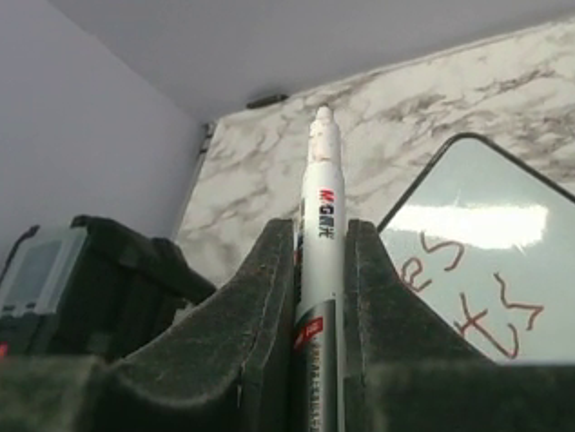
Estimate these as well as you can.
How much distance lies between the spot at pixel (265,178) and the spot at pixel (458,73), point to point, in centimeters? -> ~31.4 cm
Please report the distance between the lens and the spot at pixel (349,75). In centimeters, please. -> ~103.1 cm
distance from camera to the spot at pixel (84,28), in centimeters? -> ~108.7 cm
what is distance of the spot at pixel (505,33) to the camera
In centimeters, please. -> ~87.0 cm
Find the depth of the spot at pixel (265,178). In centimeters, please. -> ~103.1 cm
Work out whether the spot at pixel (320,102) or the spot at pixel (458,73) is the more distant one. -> the spot at pixel (320,102)
